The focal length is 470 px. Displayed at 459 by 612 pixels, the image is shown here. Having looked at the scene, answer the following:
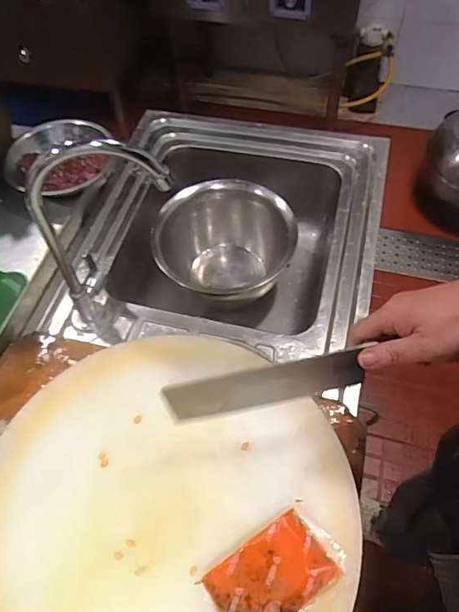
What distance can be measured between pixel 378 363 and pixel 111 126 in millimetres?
2028

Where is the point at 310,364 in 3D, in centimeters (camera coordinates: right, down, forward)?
(7.7, 5.6, 44.2)

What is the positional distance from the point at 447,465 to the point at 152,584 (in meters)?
0.348

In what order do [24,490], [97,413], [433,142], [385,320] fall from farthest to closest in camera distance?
[433,142]
[97,413]
[24,490]
[385,320]

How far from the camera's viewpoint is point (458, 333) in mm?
391

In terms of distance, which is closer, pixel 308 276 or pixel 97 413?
pixel 97 413

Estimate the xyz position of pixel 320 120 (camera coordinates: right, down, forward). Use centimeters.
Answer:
(48.2, -97.9, 245.8)

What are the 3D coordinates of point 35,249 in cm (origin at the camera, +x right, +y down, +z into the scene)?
(-30.4, -9.0, 72.9)

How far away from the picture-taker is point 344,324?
70.8 centimetres

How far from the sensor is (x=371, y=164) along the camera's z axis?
35.13 inches

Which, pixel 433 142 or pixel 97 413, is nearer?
pixel 97 413

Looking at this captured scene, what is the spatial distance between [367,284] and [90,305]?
0.426 meters

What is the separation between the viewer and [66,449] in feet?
1.759

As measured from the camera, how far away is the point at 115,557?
18.81 inches

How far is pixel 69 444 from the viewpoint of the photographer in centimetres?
54.0

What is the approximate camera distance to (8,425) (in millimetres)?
556

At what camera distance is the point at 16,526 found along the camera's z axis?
486mm

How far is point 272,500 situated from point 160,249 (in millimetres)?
510

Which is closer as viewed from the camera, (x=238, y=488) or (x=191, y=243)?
(x=238, y=488)

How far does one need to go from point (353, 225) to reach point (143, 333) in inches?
15.85

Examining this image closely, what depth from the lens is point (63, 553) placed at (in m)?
0.474

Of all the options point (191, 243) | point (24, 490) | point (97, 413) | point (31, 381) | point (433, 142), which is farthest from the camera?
point (433, 142)

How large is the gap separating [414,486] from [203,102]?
221.4 cm
